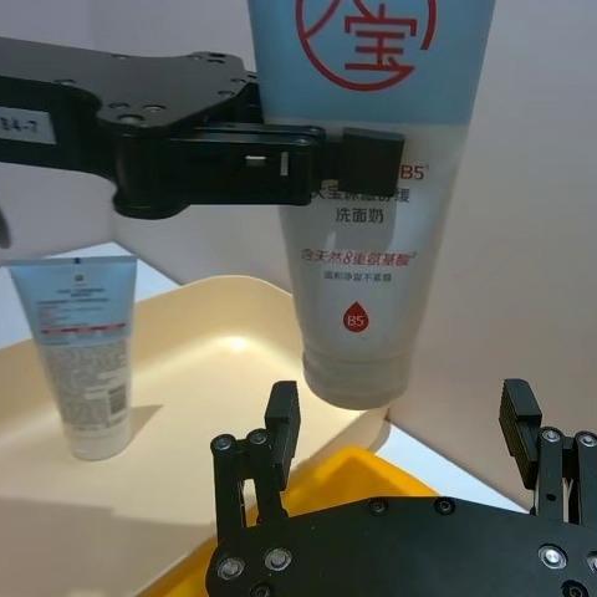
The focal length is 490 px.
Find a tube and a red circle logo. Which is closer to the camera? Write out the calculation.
Tube: at (77, 301), depth ≈ 34.3 cm
Red circle logo: at (376, 37), depth ≈ 12.3 cm
Comparison: 12.3 < 34.3
Closer: red circle logo
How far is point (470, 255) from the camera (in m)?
0.385
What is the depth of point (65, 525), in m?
0.352
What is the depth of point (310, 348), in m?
0.193
